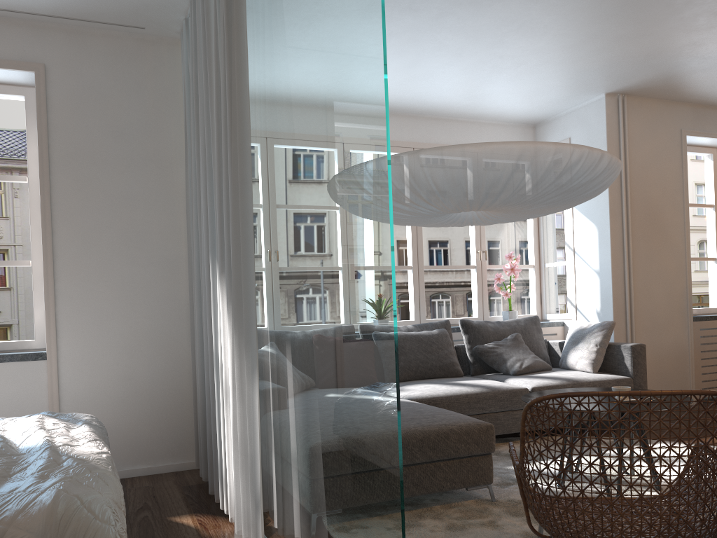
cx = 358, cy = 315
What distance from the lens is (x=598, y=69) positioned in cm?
480

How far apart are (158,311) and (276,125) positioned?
6.71ft

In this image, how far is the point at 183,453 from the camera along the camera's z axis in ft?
13.2

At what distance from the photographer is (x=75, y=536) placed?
5.07 feet

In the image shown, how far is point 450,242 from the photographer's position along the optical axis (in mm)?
54344

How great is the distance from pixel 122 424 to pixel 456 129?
13.1 feet

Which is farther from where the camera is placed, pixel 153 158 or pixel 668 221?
pixel 668 221

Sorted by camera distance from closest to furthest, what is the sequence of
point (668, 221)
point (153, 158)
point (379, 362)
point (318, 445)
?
point (379, 362)
point (318, 445)
point (153, 158)
point (668, 221)

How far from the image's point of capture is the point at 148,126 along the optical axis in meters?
3.95

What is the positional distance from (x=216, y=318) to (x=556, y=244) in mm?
51530

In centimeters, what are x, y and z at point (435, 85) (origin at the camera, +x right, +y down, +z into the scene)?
(63, -186, 501)

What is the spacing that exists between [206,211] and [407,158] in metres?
1.12

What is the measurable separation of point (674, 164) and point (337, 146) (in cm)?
503

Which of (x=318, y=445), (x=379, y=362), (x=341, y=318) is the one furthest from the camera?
(x=318, y=445)

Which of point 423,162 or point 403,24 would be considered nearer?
point 423,162

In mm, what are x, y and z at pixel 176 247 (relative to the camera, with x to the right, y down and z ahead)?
(-1180, -439, 4006)

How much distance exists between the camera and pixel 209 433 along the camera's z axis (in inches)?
128

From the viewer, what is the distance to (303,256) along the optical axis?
204cm

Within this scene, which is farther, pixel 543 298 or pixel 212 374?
pixel 543 298

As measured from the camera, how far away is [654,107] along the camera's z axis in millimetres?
5586

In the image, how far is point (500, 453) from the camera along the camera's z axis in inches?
161

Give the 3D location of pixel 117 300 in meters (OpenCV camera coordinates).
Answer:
(-1.51, -0.09, 3.87)

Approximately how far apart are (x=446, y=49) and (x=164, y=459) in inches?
132
